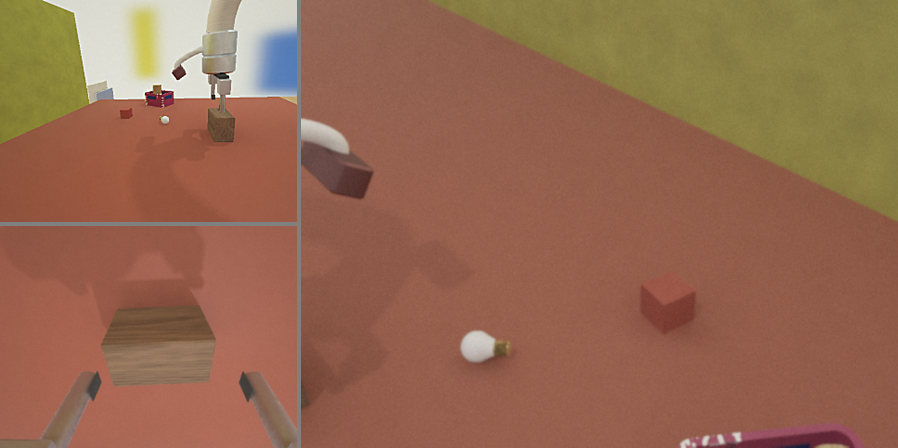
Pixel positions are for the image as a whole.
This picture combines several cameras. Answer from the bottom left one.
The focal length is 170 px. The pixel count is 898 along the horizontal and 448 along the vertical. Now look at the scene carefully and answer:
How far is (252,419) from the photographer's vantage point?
272 mm

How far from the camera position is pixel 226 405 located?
25.0cm

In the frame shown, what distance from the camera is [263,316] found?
16.1 cm

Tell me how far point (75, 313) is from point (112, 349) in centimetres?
7.8

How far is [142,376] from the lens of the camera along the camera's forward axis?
0.132 m

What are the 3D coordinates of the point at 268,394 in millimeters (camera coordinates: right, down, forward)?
(63, 30, 82)

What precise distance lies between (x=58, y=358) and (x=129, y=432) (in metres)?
0.190

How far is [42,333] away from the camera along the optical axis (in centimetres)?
18.8

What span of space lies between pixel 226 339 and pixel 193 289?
71mm

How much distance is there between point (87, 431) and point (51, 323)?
0.722 feet

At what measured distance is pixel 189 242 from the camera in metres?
0.130

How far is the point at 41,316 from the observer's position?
17.6 centimetres

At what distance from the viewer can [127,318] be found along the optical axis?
14.6 centimetres

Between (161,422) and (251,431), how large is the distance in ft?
0.569

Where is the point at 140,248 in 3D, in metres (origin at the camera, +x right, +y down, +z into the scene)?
(-0.006, -0.071, 0.135)

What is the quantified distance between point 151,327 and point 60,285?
9.2 cm

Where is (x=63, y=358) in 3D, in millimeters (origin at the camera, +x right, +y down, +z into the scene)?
(-98, 25, 207)

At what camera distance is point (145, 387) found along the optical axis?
0.232 meters
